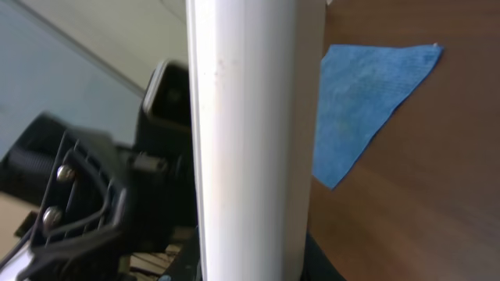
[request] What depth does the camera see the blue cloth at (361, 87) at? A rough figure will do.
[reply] 0.52 meters.
